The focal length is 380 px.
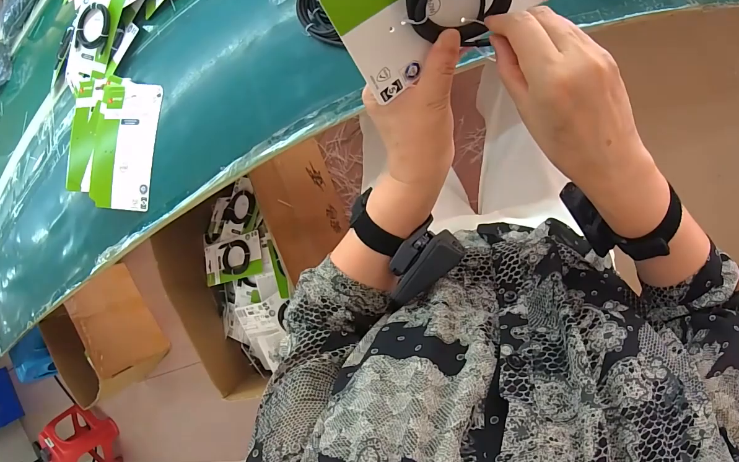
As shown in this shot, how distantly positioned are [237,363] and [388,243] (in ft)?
2.422

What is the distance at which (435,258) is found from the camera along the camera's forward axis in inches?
11.82

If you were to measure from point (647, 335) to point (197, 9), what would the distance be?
2.131 ft

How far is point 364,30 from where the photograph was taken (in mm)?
205

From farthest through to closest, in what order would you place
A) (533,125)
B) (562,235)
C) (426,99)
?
(562,235) > (426,99) > (533,125)

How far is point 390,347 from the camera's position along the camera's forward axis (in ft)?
0.869

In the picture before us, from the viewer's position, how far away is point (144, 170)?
490 mm

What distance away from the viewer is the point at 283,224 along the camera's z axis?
0.770 metres

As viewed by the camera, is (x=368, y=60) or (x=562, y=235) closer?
(x=368, y=60)

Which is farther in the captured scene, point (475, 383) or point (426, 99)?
point (426, 99)

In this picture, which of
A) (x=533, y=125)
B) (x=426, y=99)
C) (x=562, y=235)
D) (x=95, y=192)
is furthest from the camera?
(x=95, y=192)

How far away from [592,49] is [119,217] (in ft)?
2.074

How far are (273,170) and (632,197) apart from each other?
2.460ft

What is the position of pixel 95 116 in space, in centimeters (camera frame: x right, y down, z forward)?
(-42.9, -19.1, 46.5)

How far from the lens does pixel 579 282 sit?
0.917 feet

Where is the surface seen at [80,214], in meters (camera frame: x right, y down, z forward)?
(-0.538, -0.047, 0.558)

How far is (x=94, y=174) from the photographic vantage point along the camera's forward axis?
482 mm

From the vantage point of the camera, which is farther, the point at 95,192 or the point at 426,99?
the point at 95,192

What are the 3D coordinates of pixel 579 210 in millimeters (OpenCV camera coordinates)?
(165, -19, 269)

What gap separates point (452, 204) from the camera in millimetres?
556

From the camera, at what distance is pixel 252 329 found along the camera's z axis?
85.3 centimetres

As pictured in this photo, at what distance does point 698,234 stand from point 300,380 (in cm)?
34.6

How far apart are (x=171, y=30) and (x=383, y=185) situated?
45.0 centimetres
